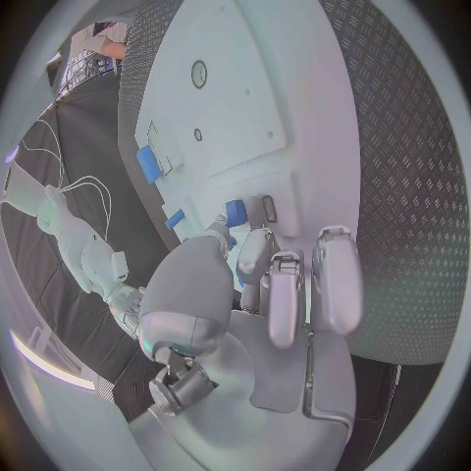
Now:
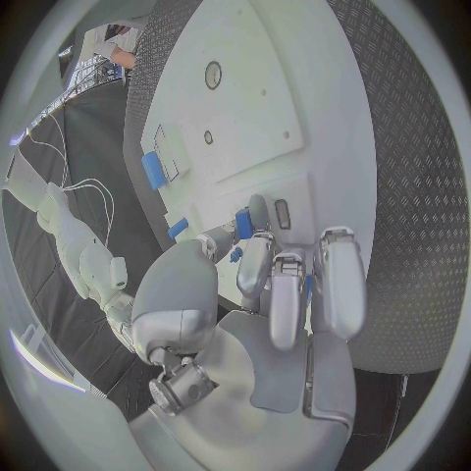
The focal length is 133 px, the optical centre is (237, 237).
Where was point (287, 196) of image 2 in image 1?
[272, 192]
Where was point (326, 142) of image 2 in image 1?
[309, 141]
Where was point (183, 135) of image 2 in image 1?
[174, 132]
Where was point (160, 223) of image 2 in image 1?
[158, 214]
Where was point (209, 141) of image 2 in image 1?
[199, 138]
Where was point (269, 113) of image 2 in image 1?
[253, 112]
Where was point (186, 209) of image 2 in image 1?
[182, 201]
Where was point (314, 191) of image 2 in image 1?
[299, 188]
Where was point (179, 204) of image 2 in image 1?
[174, 196]
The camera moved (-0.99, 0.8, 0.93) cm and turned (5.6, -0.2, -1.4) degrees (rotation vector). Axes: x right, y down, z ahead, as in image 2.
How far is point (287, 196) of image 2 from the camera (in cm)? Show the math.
In image 1: (272, 192)
Lens distortion: too large to triangulate
Estimated depth ≈ 10.9 cm
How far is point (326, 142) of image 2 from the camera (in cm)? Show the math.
In image 1: (309, 141)
Lens distortion: too large to triangulate
Estimated depth ≈ 7.3 cm
